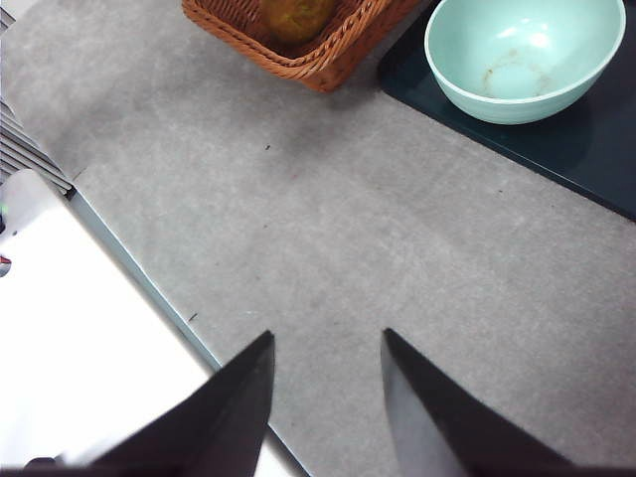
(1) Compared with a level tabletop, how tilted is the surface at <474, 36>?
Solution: 55 deg
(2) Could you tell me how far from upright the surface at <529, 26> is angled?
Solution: 47 deg
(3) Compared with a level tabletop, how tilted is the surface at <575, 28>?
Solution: 62 deg
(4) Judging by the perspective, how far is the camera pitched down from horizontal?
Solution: 61 deg
